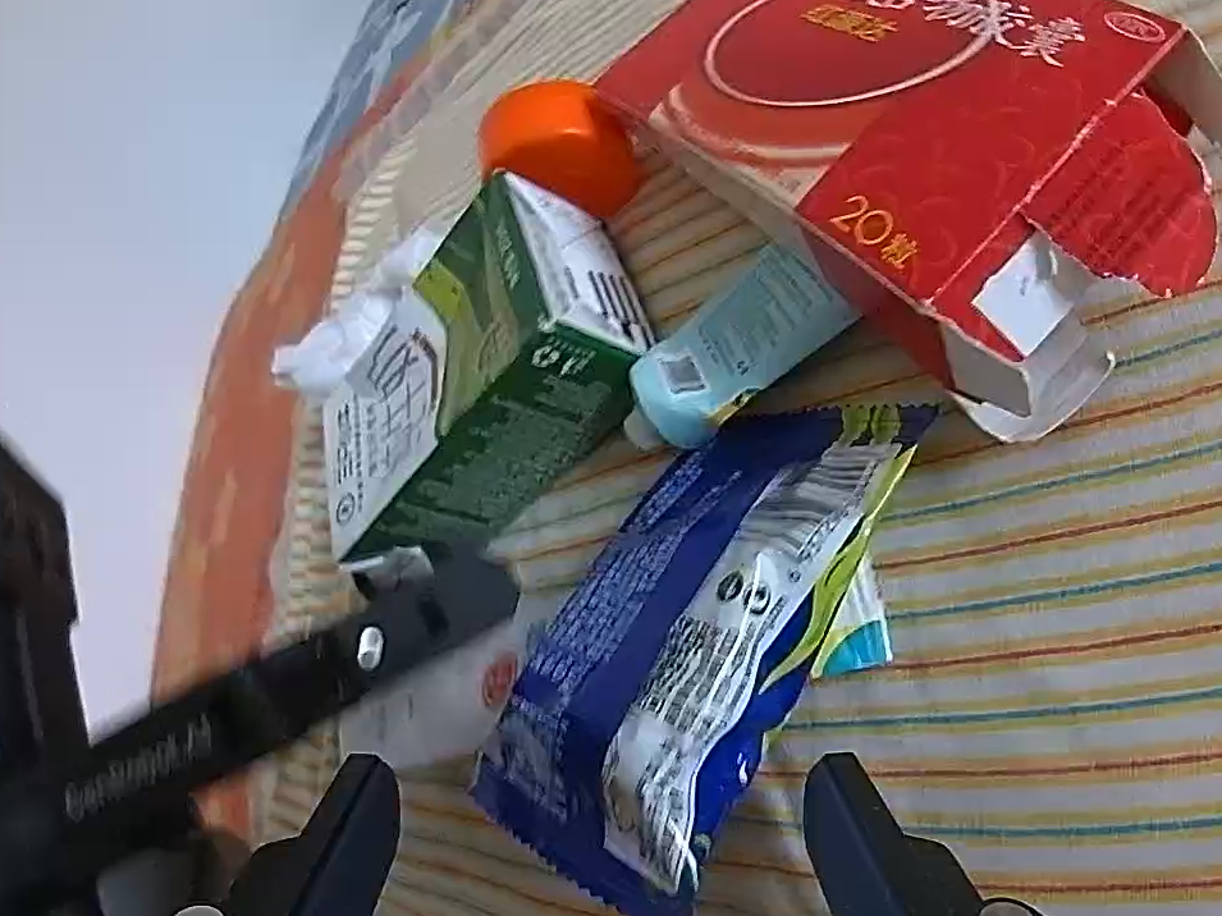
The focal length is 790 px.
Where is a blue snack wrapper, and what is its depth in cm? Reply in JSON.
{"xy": [685, 644], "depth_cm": 12.8}
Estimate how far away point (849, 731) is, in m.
0.13
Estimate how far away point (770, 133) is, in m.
0.14
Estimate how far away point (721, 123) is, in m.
0.15
